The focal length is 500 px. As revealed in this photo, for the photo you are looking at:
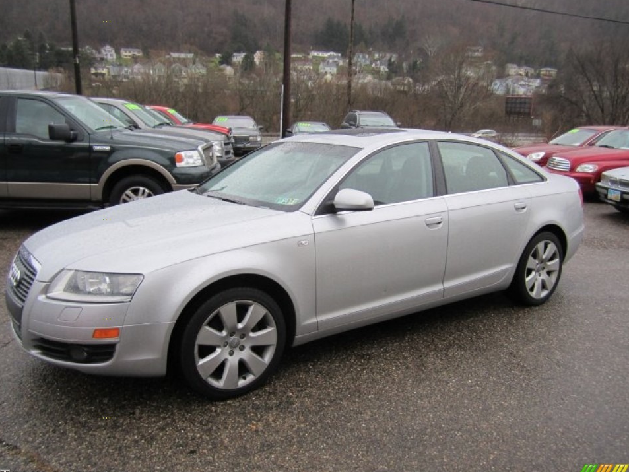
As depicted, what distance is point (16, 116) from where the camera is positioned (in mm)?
6560

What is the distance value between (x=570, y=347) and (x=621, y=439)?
3.76 feet

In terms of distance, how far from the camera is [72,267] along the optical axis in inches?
105

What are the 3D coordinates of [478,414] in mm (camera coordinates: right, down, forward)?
(936, 1024, 2859)

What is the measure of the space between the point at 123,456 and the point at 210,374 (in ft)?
2.04

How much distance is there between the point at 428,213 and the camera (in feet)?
11.9

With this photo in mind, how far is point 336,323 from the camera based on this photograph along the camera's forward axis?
129 inches

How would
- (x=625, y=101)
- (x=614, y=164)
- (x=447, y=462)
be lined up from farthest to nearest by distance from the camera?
(x=625, y=101), (x=614, y=164), (x=447, y=462)

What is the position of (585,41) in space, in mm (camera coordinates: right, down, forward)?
(19060, -13668, 35595)

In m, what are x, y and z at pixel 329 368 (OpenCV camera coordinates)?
(0.10, 0.89, 3.35)

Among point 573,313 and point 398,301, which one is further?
point 573,313

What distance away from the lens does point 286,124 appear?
19383mm

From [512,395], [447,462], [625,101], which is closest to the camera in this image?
[447,462]

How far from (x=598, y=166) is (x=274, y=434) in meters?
10.0

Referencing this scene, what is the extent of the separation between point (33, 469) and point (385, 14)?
152ft

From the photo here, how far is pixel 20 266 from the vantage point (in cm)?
298

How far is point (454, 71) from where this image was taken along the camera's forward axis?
119 ft

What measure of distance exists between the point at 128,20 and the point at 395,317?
30.2 metres

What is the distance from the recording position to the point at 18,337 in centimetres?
285

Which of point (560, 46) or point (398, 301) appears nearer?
point (398, 301)

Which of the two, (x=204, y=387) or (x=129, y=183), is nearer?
(x=204, y=387)

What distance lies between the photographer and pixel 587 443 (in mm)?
2629

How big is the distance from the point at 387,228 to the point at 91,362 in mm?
1985
